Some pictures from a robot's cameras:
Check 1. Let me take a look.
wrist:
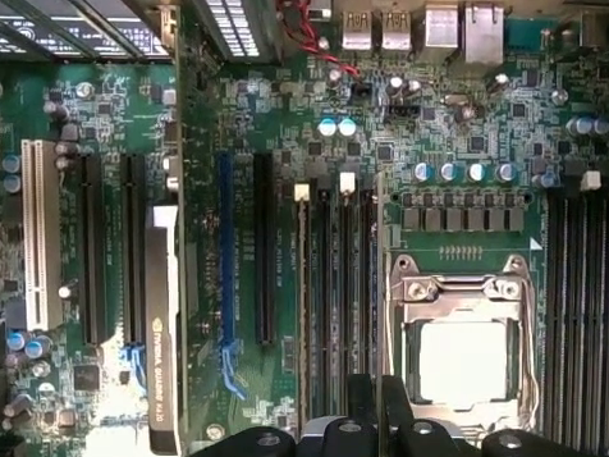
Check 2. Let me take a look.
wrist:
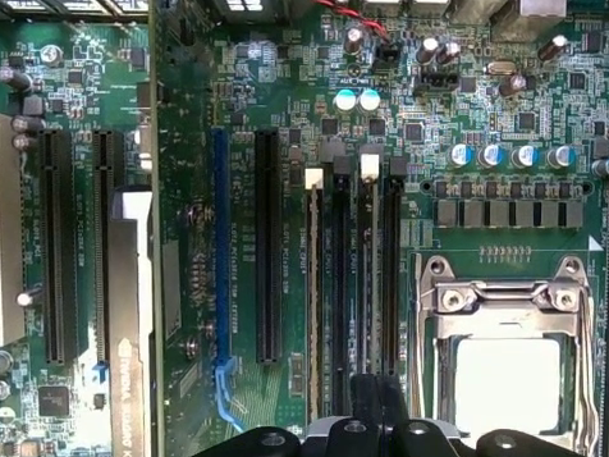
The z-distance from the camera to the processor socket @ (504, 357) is 19 cm.
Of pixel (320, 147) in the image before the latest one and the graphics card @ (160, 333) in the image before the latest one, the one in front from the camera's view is the graphics card @ (160, 333) in the image before the latest one.
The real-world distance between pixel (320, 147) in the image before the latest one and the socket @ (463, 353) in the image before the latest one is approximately 12 cm.
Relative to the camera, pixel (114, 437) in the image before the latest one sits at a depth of 24 cm.
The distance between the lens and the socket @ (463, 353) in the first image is 24 cm.
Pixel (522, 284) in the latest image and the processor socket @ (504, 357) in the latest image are 3 cm apart.
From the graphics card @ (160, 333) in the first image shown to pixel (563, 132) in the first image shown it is 21 cm.
